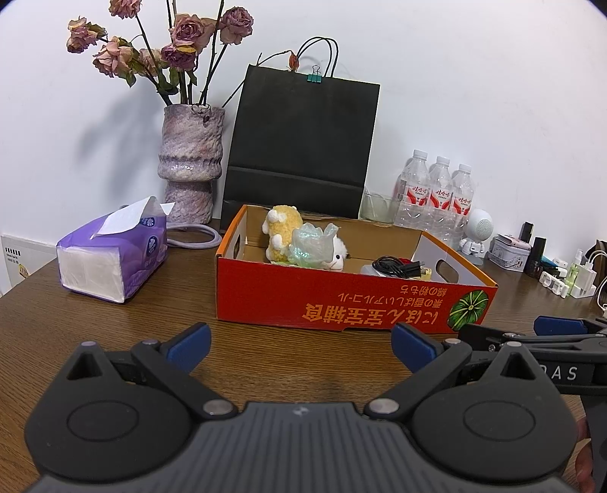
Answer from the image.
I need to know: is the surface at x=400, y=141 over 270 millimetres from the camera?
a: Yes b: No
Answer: a: Yes
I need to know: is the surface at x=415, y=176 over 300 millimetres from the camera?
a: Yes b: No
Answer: a: Yes
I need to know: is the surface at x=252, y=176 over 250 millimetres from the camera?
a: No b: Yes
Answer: b: Yes
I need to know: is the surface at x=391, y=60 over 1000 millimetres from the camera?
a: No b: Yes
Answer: a: No
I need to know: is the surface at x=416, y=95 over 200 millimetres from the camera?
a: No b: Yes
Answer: b: Yes
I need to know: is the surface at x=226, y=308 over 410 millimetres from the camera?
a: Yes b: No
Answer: b: No
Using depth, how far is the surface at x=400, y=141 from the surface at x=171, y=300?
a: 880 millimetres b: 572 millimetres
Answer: b: 572 millimetres
